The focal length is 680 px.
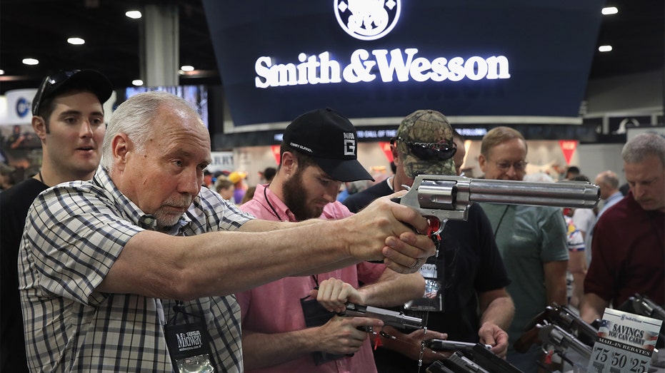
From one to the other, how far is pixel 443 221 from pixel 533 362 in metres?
1.62

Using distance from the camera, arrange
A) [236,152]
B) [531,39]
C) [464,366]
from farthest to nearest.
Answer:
[236,152] → [531,39] → [464,366]

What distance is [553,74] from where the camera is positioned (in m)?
12.6

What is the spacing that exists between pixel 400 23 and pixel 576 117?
3.99 meters

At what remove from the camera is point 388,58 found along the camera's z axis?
12.5 m

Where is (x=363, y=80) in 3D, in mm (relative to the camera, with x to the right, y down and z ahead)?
(571, -1966, 12680)

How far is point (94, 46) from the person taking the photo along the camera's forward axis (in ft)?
59.4

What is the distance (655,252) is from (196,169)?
7.31 feet

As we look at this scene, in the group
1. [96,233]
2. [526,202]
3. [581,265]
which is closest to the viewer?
[526,202]

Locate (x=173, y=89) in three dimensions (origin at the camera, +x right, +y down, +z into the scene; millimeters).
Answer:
(-3182, -1941, 13625)

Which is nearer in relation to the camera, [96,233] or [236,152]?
[96,233]

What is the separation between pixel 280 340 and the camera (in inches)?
76.9

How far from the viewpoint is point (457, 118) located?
12.7 metres

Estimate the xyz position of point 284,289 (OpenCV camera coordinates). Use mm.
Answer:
(-142, 308, 2025)

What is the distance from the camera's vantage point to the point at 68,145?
7.59 feet

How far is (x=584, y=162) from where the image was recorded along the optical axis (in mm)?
16812

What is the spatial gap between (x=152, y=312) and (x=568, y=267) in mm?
4056

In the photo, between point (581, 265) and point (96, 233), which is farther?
point (581, 265)

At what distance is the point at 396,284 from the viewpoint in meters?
2.16

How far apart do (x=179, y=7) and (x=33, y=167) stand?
9078 mm

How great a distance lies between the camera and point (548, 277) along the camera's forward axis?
125 inches

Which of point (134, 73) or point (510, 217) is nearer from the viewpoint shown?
point (510, 217)

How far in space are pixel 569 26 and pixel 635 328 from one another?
38.0ft
